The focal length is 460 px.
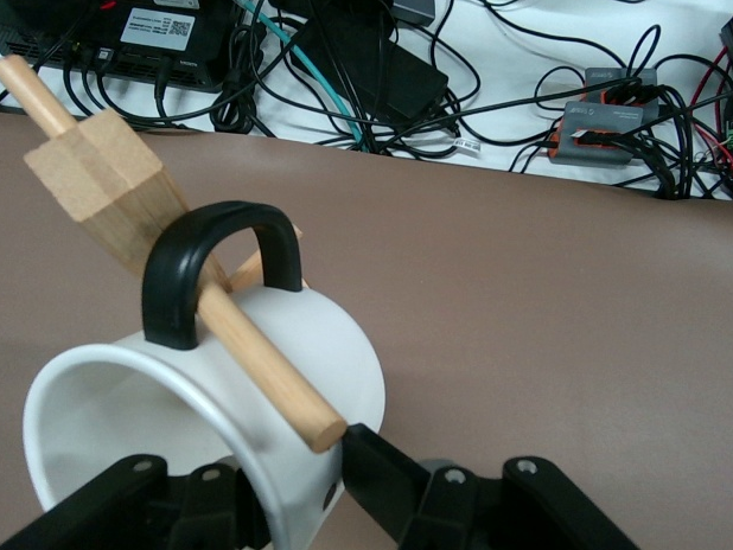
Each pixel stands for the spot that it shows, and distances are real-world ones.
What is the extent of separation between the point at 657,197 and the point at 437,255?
287 mm

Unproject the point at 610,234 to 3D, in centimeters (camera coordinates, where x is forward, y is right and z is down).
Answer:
(51.6, 27.5, -4.6)

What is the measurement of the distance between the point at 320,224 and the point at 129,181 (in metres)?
0.38

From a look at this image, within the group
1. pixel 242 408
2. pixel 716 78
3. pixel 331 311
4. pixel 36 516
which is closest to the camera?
pixel 242 408

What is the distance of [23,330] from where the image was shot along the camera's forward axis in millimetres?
427

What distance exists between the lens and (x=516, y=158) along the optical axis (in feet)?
1.81

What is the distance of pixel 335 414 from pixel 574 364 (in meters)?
0.41

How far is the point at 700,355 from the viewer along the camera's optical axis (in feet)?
1.55

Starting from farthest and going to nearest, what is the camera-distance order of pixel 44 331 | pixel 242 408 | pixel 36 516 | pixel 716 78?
pixel 716 78
pixel 44 331
pixel 36 516
pixel 242 408

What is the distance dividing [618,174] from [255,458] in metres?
0.58

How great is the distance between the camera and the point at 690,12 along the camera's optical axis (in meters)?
0.66

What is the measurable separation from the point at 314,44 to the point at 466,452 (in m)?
0.47

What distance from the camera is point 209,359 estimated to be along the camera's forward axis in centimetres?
12.3

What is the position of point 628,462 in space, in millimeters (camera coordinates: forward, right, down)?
(428, 248, 178)

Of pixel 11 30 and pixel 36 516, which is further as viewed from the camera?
pixel 11 30

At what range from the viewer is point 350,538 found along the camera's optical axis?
0.39 metres

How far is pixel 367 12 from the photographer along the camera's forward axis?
56.8cm

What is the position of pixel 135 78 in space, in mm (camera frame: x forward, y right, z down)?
(534, -269, -228)

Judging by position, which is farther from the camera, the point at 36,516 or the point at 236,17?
the point at 236,17

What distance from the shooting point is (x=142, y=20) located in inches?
20.31

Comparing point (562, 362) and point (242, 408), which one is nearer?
point (242, 408)

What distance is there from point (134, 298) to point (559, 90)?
0.56m

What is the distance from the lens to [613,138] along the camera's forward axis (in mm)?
497
